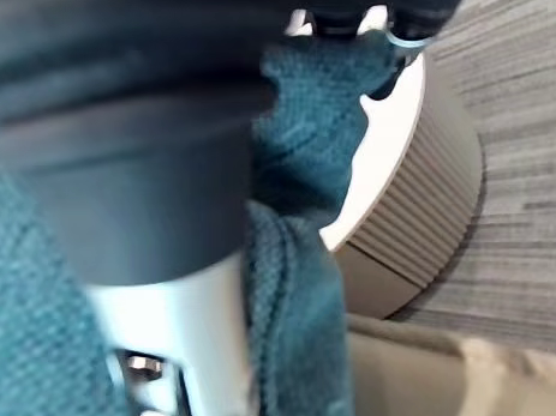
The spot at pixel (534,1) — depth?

~74.3 cm.

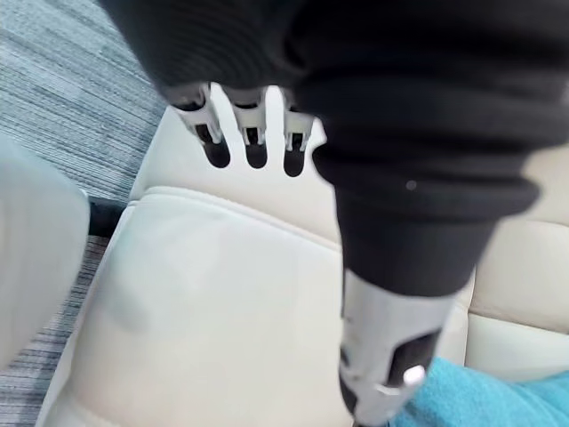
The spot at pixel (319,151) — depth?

~6.0 cm.

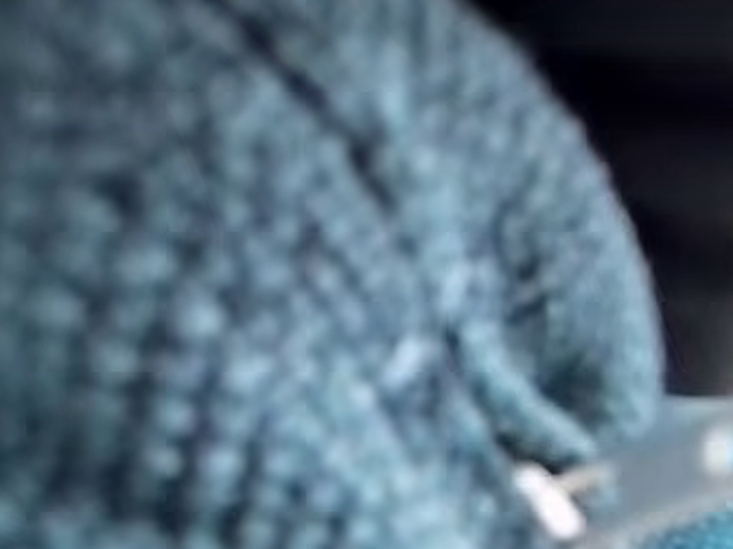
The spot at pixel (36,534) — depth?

~5.6 cm.

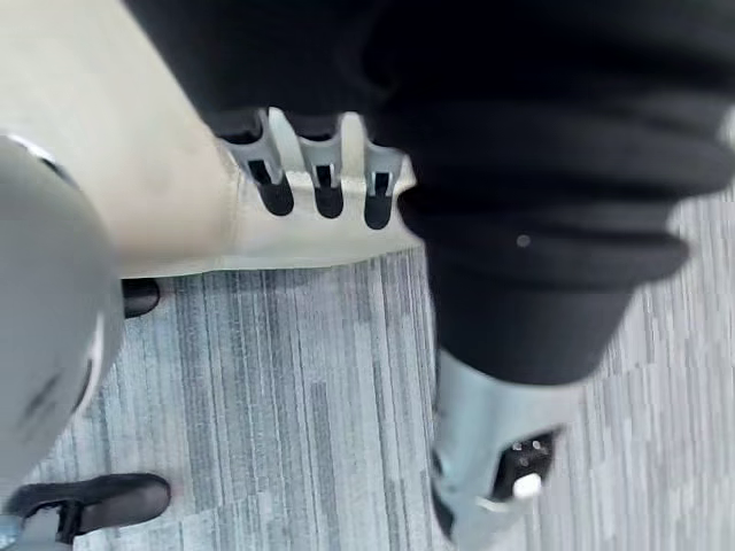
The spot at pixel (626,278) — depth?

~7.2 cm.

